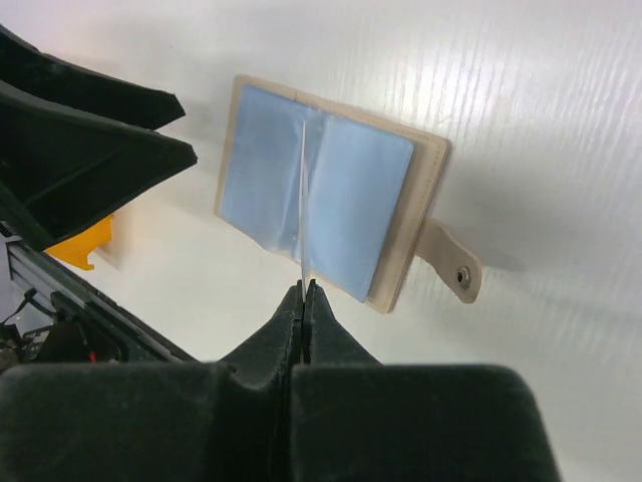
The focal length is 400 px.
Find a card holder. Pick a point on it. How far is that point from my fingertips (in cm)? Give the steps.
Where the fingertips would meet: at (307, 295), depth: about 14.9 cm
Card holder: at (375, 168), depth: about 21.5 cm
Ahead = object depth - fingertip depth = 21.5 - 14.9 = 6.6 cm
Right of the fingertips: about 3.4 cm
Down from the fingertips: about -6.0 cm
Total distance = sqrt(ahead^2 + right^2 + down^2) = sqrt(6.6^2 + 3.4^2 + (-6.0)^2) = 9.5 cm
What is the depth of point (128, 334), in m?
0.45
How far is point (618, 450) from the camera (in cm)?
17.3
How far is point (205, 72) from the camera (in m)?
0.29
